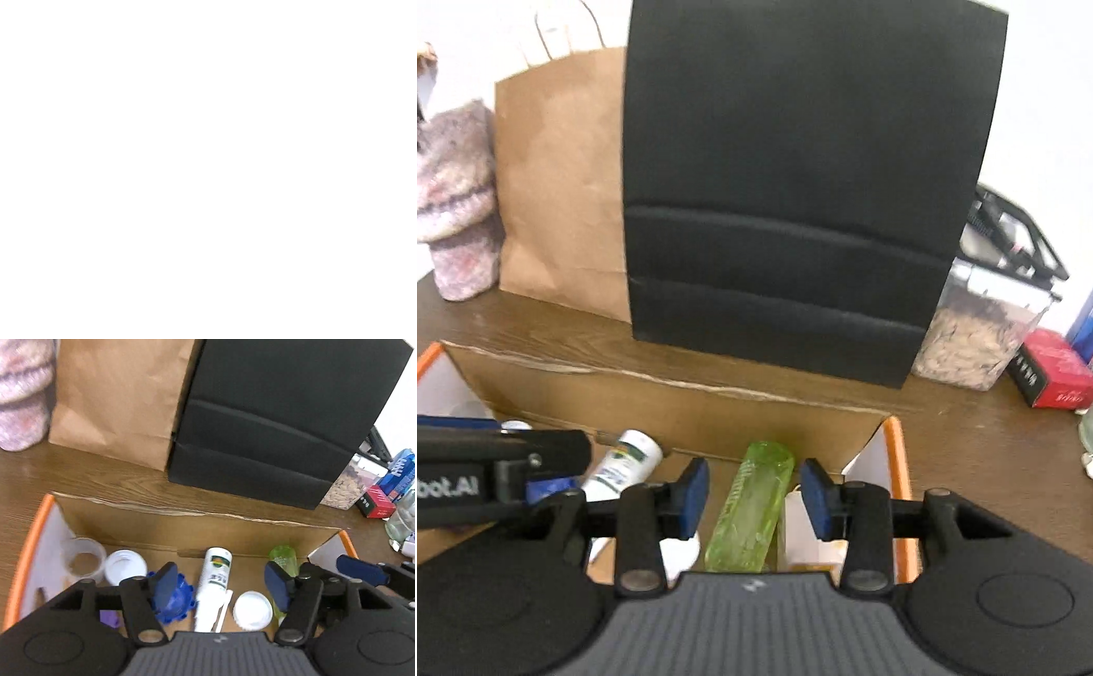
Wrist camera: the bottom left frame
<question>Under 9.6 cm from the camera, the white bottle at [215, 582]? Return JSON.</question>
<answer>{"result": false}</answer>
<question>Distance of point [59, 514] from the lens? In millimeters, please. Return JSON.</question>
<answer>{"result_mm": 192}</answer>
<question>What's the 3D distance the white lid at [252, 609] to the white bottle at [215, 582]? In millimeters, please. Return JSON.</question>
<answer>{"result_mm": 49}</answer>
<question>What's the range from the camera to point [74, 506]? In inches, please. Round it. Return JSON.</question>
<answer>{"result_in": 8}</answer>
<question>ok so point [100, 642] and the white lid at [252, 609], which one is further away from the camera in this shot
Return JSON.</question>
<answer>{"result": "white lid at [252, 609]"}</answer>
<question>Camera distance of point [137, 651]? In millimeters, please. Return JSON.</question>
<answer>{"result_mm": 55}</answer>
